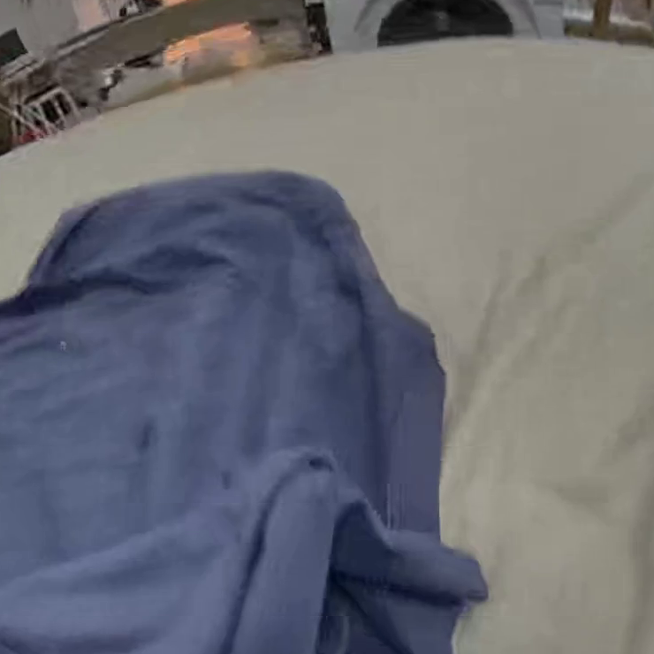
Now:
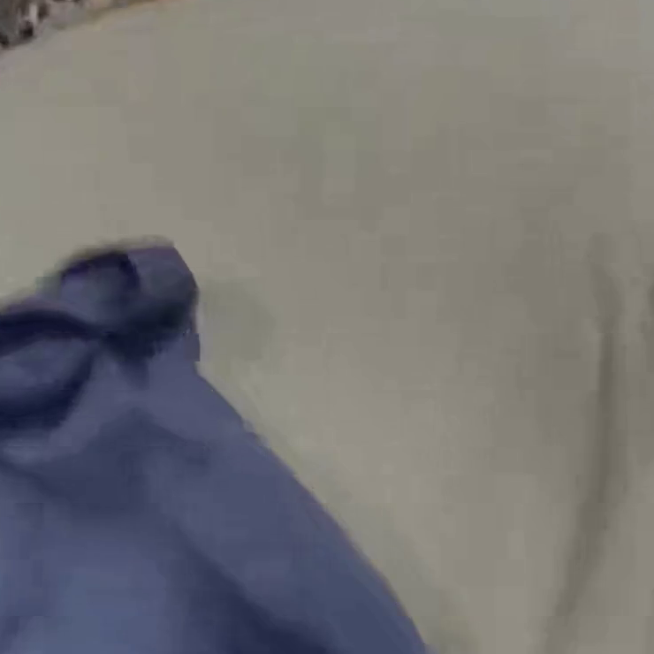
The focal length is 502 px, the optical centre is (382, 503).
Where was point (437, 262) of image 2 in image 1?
[394, 294]
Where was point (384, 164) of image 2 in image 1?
[371, 234]
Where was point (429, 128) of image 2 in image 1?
[407, 205]
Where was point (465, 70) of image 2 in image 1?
[446, 155]
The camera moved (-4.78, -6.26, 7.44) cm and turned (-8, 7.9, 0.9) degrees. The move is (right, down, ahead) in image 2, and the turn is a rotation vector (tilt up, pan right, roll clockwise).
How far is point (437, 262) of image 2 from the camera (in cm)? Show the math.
Same point in image 1: (394, 294)
Lens distortion: too large to triangulate
Depth by eye: about 15.7 cm
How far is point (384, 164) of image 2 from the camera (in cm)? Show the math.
Same point in image 1: (371, 234)
Lens distortion: too large to triangulate
Depth by eye: about 18.0 cm
